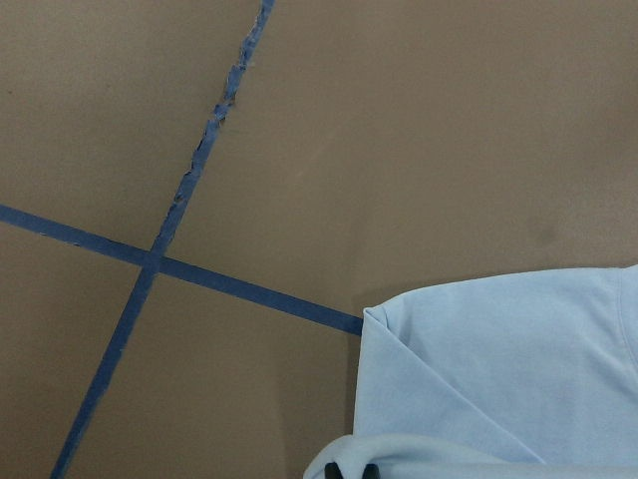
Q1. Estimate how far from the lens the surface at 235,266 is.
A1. It's about 27.7 cm away.

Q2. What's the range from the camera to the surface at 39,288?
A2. It's roughly 27.4 cm from the lens.

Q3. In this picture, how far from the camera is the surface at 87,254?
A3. The camera is 28.0 cm from the surface at 87,254.

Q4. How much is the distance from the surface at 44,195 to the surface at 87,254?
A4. I'd say 5.2 cm.

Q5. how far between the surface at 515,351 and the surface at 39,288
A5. Roughly 27.8 cm in a straight line.

